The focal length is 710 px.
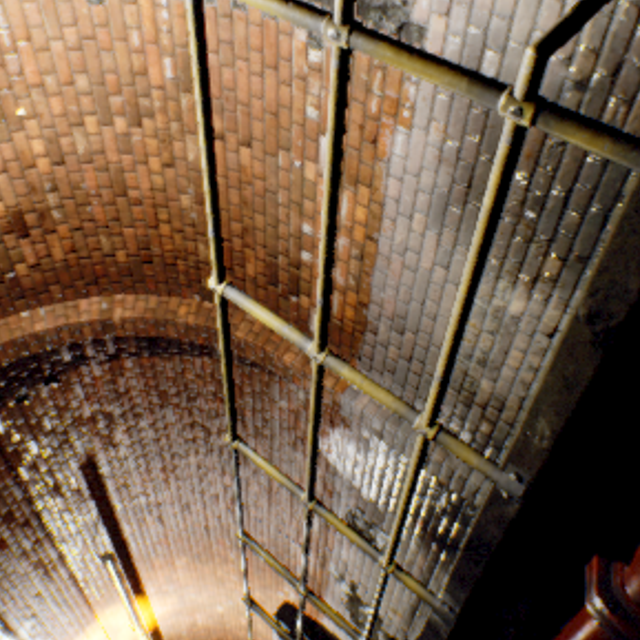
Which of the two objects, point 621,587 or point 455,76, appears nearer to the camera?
point 455,76

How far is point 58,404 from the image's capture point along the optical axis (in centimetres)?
666

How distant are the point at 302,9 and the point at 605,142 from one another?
29.8 inches

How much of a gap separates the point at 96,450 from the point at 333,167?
6.33 metres

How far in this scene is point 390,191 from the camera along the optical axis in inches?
154

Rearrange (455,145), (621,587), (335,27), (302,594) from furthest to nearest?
(302,594) > (455,145) > (621,587) > (335,27)

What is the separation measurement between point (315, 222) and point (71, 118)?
1686 millimetres

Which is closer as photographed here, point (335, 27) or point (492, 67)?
point (335, 27)

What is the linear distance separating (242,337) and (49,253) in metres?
1.58

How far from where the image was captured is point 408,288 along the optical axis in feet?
14.4

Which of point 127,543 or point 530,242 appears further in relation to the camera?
point 127,543

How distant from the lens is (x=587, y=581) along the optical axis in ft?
8.29

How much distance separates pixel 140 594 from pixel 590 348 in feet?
34.1

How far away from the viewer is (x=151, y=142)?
4461 mm

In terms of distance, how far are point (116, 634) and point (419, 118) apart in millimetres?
10456

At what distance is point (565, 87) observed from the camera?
287cm

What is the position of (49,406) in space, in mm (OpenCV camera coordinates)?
(-2500, 752, 6626)

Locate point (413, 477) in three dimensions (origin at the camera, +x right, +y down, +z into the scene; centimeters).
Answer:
(34, 55, 274)

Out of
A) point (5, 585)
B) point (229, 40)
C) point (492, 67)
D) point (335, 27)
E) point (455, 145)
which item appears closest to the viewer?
point (335, 27)

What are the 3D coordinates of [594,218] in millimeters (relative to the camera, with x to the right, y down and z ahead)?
(1237, -480, 3219)

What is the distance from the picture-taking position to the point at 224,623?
1255 cm

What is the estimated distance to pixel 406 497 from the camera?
2878 mm

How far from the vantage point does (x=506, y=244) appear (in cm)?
365
